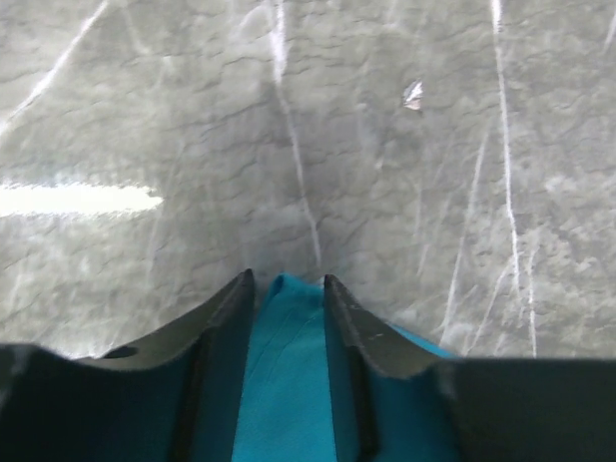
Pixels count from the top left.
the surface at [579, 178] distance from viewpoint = 19.5 cm
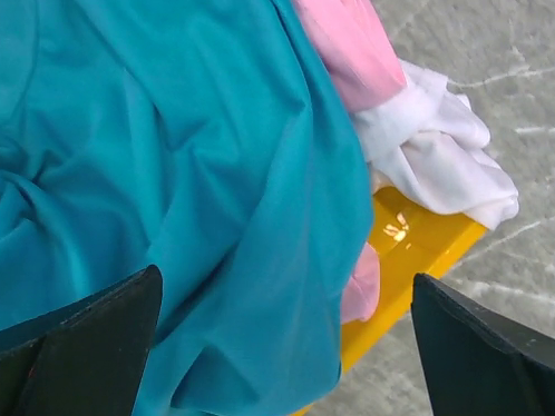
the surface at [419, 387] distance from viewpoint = 35.1 cm
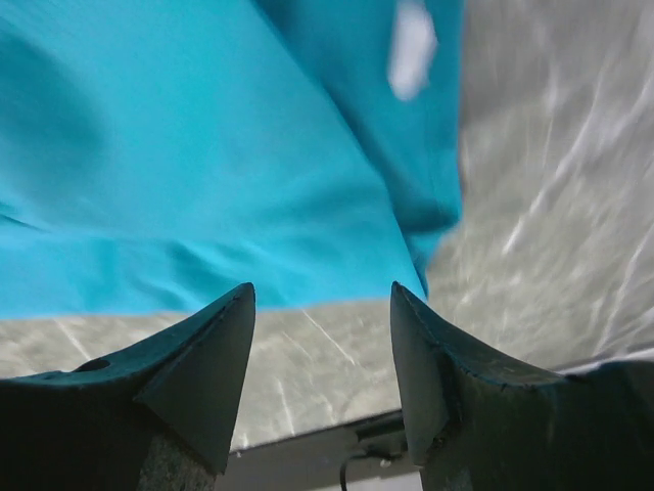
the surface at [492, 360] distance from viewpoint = 7.9 cm
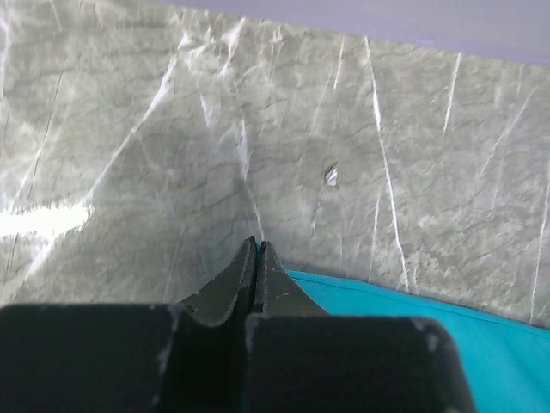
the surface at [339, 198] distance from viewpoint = 21.5 cm
